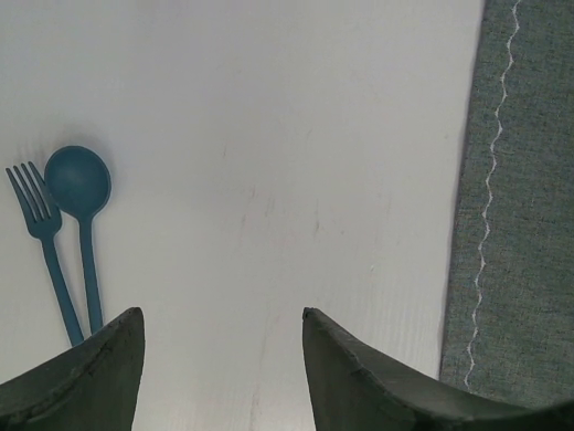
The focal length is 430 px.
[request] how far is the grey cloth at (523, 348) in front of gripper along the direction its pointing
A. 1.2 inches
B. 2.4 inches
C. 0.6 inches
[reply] B.
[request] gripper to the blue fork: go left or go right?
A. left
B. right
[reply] A.
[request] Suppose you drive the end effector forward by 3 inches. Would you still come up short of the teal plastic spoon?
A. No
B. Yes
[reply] B.
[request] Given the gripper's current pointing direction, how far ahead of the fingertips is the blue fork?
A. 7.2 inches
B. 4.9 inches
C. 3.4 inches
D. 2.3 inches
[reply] B.
